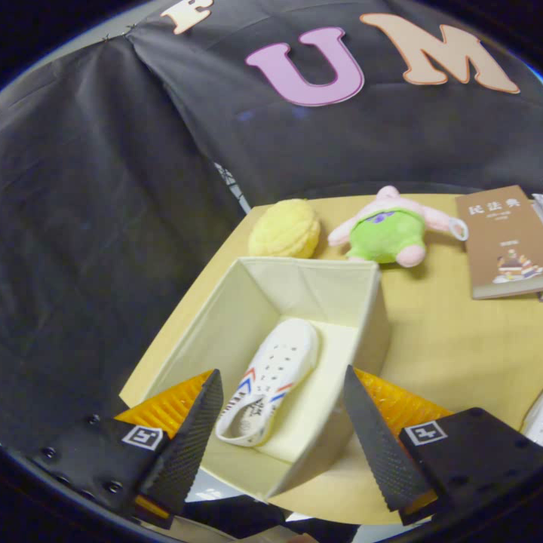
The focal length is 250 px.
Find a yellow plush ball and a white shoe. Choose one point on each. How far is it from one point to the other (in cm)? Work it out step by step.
Yellow plush ball: at (284, 236), depth ≈ 49.1 cm
White shoe: at (284, 359), depth ≈ 32.8 cm
Difference in the image plane ≈ 22.8 cm
Depth difference = 49.1 - 32.8 = 16.3 cm
Total distance = √(difference in the image plane² + depth difference²) = √(22.8² + 16.3²) = 28.0 cm
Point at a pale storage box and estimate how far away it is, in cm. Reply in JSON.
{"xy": [271, 289], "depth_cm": 36.5}
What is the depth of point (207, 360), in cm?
30.0
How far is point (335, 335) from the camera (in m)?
0.37
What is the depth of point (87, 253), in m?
0.53
